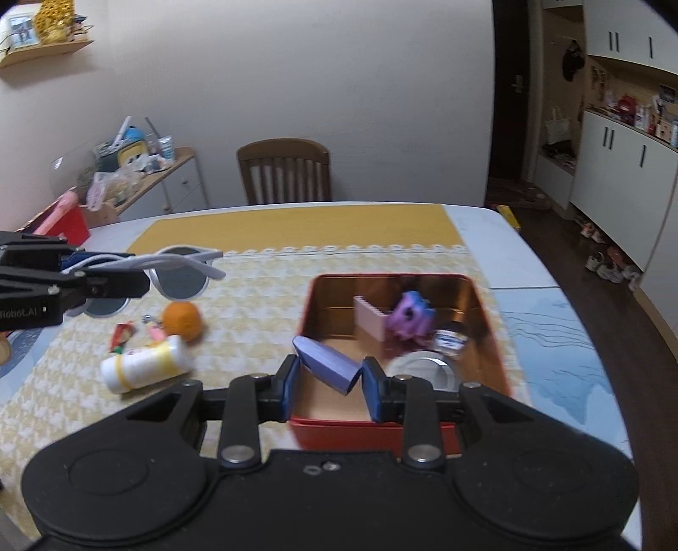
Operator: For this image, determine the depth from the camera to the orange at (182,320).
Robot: about 34.8 cm
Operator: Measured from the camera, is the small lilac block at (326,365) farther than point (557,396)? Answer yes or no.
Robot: no
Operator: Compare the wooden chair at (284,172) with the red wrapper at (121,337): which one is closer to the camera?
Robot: the red wrapper
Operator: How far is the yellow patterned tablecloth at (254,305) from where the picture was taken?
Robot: about 42.3 cm
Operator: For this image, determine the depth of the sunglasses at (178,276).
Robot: about 19.3 cm
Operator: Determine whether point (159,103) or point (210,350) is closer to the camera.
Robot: point (210,350)
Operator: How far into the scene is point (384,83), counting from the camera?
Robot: about 103.2 cm
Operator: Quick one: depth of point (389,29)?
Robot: about 88.4 cm
